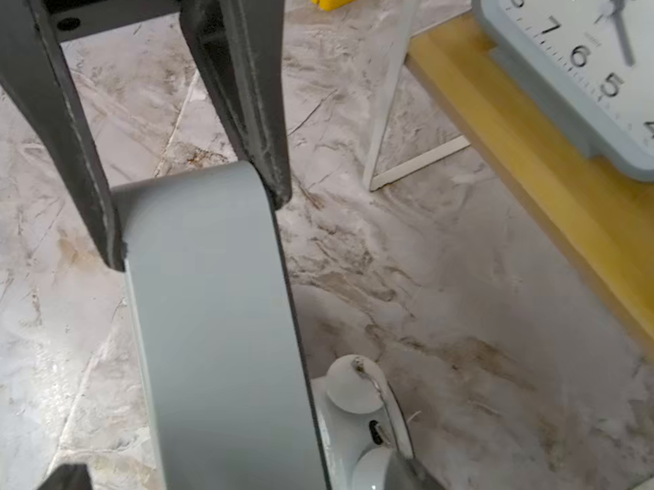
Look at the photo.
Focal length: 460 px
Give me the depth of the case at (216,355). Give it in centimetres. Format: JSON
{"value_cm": 11.4}
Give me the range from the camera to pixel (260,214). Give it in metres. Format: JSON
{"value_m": 0.121}
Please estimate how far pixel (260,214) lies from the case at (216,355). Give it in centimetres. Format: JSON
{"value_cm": 3.6}
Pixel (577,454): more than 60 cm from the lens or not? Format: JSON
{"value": false}
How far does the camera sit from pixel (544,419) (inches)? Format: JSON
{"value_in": 15.0}
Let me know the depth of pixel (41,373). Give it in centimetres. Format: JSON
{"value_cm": 35.6}
